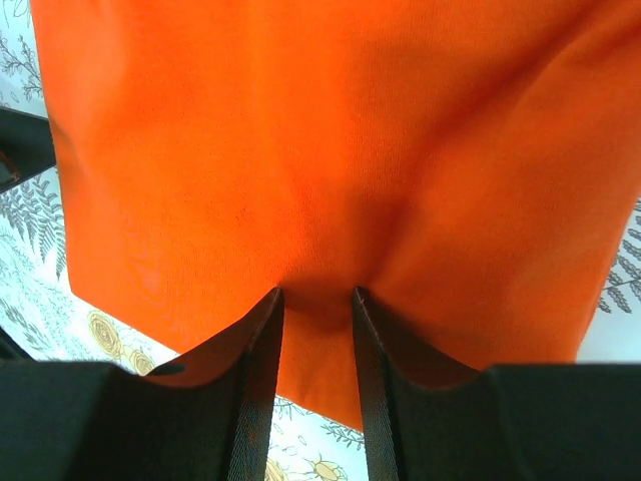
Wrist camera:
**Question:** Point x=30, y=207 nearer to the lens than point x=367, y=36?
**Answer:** no

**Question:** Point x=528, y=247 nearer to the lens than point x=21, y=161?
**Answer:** yes

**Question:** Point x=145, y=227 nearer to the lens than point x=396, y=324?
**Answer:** no

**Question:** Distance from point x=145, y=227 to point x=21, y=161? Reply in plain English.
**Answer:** The Euclidean distance from point x=21, y=161 to point x=145, y=227 measures 10.4 cm.

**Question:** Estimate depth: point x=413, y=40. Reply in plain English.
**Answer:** Relative to the camera, point x=413, y=40 sits at a depth of 9.9 cm.

